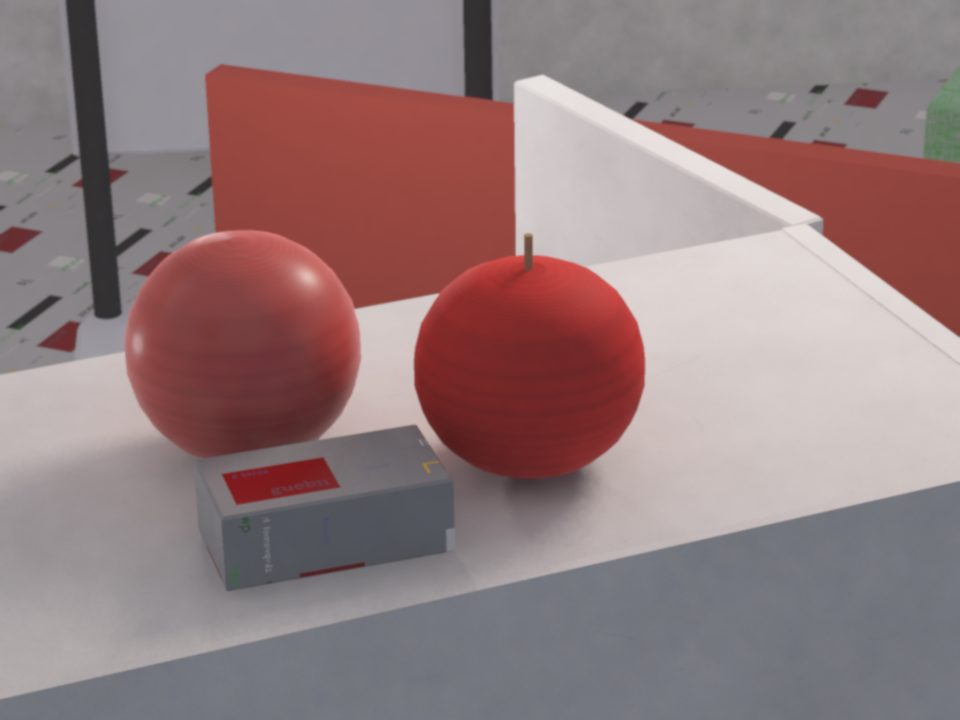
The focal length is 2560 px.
Range to the surface at (x=385, y=604)? Measure in inches. Digits only.
Answer:
26.1
What depth would a depth sensor at the camera report for the ball near (x=242, y=345)? Measure in inches. Digits only.
Answer:
27.2
distance from camera to the box near (x=324, y=506)? Measure in inches. Digits only.
Answer:
26.3
Find the distance between the surface at (x=349, y=384) and the camera. Measure in inches. Digits only.
Answer:
28.2
What's the depth to the surface at (x=884, y=638)? Measure in inches. Digits only.
Answer:
28.7
What's the straight distance from the ball near (x=242, y=345) over to the surface at (x=382, y=556)? Measure in inches. Digits only.
Answer:
2.7
How far is the surface at (x=141, y=478) from where the picture was taken? Measure in inches. Digits only.
Answer:
28.6
